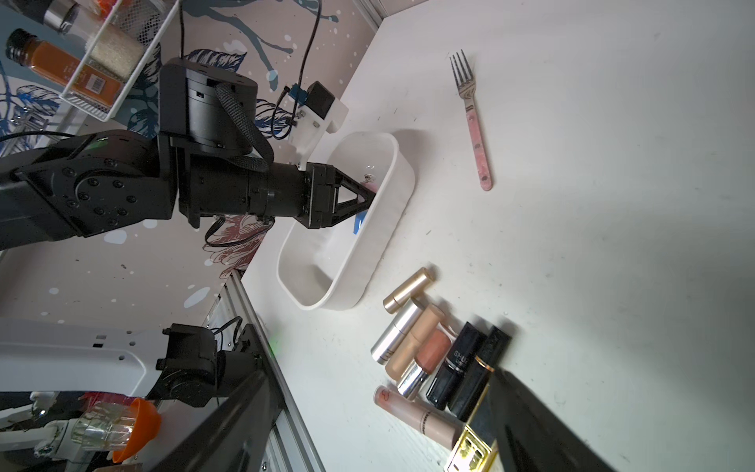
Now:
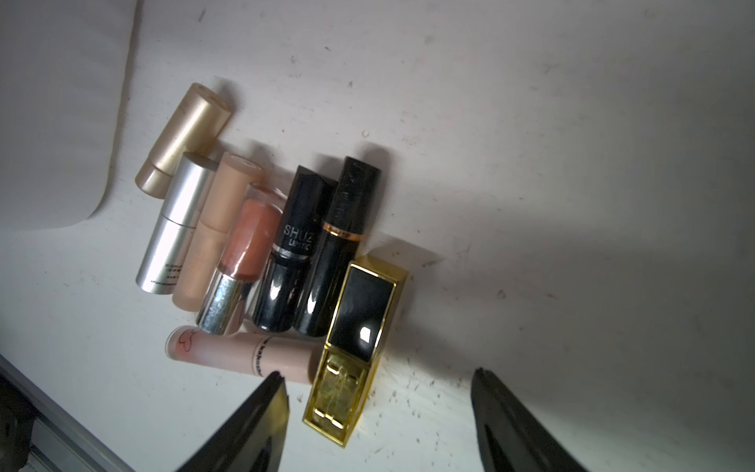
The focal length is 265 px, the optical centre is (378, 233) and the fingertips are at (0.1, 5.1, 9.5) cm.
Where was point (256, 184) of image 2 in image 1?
[441, 322]
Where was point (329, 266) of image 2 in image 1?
[475, 381]
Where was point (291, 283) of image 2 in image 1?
[451, 382]
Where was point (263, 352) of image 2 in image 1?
[427, 418]
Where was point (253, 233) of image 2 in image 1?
[436, 347]
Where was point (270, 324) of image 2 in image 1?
[435, 402]
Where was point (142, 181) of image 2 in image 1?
[385, 303]
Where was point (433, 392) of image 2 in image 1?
out of view
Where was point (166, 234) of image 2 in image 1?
[391, 333]
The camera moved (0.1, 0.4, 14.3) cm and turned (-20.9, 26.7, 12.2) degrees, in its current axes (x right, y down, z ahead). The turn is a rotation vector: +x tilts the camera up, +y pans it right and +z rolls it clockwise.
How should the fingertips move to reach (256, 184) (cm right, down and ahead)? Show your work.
In image 1: (441, 322)
Lens distortion: small
Without the rotation = (441, 322) rotated by (20.9, -26.7, -12.2) degrees = (321, 220)
Shift in x = 321 - 256 = 65 px
Pixels from centre = 321 - 378 = -57 px
Depth = (focal length * move right - pixels from centre * move ahead) / shift = (265 * 0.1 - (-57) * 14.3) / 65 = (26.5 - (-815.1)) / 65 = 841.6 / 65 = 12.9 cm
Right of the camera = (x - centre x) * depth / focal length = (256 - 378) * 12.9 / 265 = -5.9 cm
Down from the camera = (y - centre y) * depth / focal length = (184 - 233) * 12.9 / 265 = -2.4 cm
From the fingertips = (right, down, depth) - fingertips = (-5.9, -2.4, 12.9) - (0.1, 5.1, 9.5) = (-6.0, -7.5, 3.4) cm
Between the fingers? no
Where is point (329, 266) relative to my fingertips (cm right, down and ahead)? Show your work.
In image 1: (475, 381)
Lens distortion: small, but non-square pixels can throw off triangulation
Depth ~ 11.9 cm
Right of the camera = (x - centre x) * depth / focal length = (329 - 378) * 11.9 / 265 = -2.2 cm
Down from the camera = (y - centre y) * depth / focal length = (266 - 233) * 11.9 / 265 = 1.5 cm
From the fingertips = (right, down, depth) - fingertips = (-2.2, 1.5, 11.9) - (0.1, 5.1, 9.5) = (-2.3, -3.6, 2.4) cm
Between the fingers? no
